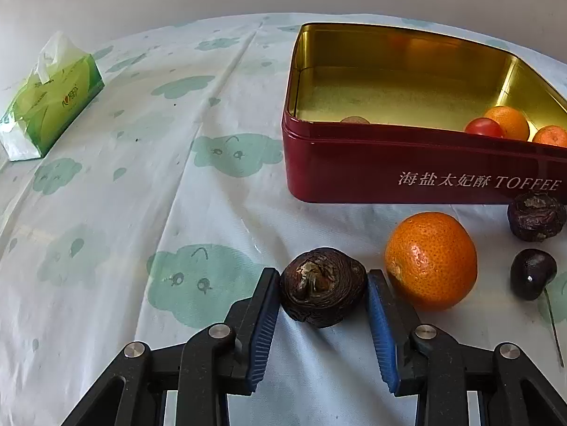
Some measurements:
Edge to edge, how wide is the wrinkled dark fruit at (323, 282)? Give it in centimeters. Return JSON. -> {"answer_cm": 3.1}
